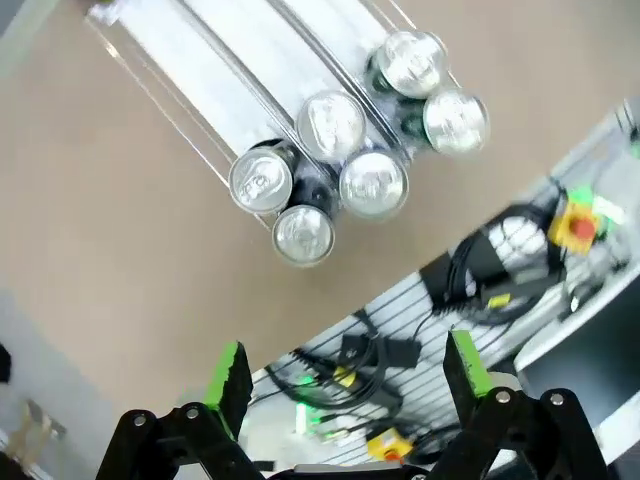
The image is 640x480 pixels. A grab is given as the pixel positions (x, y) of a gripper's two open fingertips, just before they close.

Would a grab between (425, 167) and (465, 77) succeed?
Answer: Yes

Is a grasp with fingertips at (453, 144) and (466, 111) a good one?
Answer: No

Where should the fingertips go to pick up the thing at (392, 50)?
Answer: [[394, 115], [454, 75]]

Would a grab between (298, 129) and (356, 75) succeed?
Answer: No

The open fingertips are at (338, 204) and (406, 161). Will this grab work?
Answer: Yes

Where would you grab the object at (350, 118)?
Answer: [[319, 174], [384, 130]]

